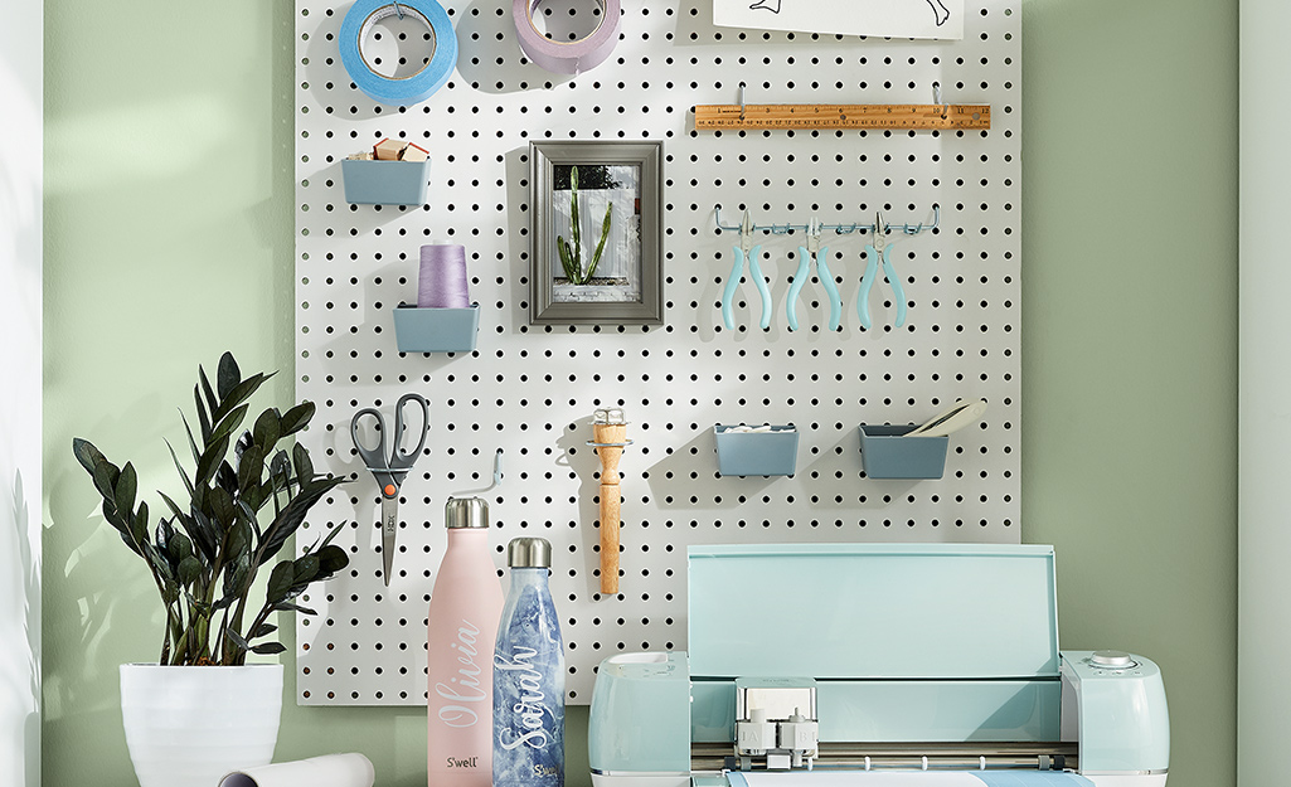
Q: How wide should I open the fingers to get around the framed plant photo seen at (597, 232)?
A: approximately 0.14 m
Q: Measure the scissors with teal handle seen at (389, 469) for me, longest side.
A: approximately 0.20 m
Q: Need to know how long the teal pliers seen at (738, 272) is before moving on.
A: approximately 0.12 m
